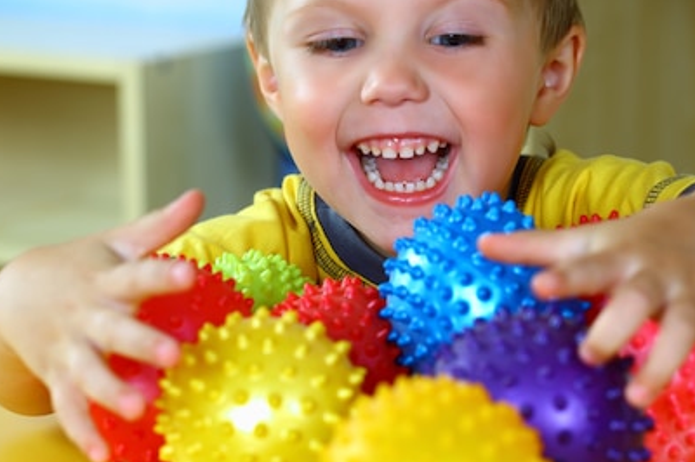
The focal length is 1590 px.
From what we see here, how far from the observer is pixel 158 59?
2.16m

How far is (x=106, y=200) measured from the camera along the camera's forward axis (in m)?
2.62

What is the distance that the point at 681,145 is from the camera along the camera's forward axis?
1.92m

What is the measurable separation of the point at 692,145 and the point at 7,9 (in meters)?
1.25

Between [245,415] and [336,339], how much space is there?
9 centimetres

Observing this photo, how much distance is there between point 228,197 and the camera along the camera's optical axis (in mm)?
2370

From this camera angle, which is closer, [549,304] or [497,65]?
[549,304]

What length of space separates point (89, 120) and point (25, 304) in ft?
6.42

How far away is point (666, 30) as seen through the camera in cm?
187

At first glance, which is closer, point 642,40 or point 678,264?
point 678,264

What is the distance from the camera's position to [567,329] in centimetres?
61

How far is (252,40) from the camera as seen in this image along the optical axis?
111 centimetres

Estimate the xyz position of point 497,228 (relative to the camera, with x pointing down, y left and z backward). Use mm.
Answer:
(-1, -66, -694)

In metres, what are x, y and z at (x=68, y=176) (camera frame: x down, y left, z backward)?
(-0.09, 0.46, -2.65)

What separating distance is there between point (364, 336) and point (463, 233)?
65 millimetres

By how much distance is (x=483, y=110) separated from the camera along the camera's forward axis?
959 mm

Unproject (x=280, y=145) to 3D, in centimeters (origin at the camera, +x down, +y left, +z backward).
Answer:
(-13, 10, -236)

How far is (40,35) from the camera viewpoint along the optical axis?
235 cm

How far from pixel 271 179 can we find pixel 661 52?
0.75 metres

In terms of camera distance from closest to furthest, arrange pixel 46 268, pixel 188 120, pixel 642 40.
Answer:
1. pixel 46 268
2. pixel 642 40
3. pixel 188 120

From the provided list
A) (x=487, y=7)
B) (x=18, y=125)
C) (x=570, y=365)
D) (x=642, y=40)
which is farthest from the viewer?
(x=18, y=125)

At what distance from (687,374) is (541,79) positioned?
0.43 m

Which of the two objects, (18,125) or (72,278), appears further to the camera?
(18,125)
